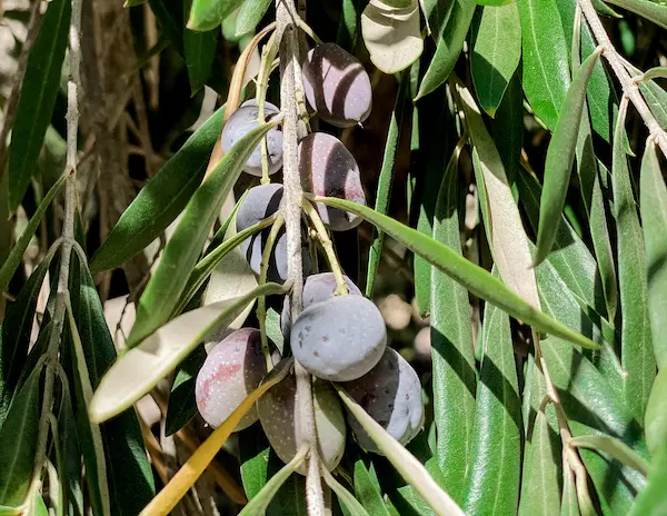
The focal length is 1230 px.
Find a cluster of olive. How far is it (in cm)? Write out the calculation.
Pixel: (326, 314)
Edges: (302, 470), (312, 50)
Apparent size = sqrt((312 - 302)**2 + (470 - 50)**2) = 420 px
Real size ~ 9.5 cm
Depth = focal length * real size / apparent size = 1230 * 9.5 / 420 = 27.8 cm
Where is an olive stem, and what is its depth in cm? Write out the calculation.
Pixel: (261, 281)
Edges: (267, 371), (278, 215)
Apparent size = sqrt((278 - 267)**2 + (371 - 215)**2) = 156 px
Real size ~ 3.6 cm
Depth = focal length * real size / apparent size = 1230 * 3.6 / 156 = 28.4 cm
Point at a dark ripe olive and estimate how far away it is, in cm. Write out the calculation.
Pixel: (388, 399)
Edges: (379, 453), (392, 349)
Apparent size = sqrt((392 - 379)**2 + (453 - 349)**2) = 105 px
Real size ~ 2.3 cm
Depth = focal length * real size / apparent size = 1230 * 2.3 / 105 = 26.9 cm
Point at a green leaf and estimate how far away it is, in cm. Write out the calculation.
Pixel: (450, 350)
Edges: (457, 147), (457, 500)
Apparent size = 500 - 147 = 353 px
Real size ~ 9.2 cm
Depth = focal length * real size / apparent size = 1230 * 9.2 / 353 = 32.1 cm
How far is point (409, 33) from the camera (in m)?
0.297
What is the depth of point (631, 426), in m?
0.281
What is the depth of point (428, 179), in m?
0.362
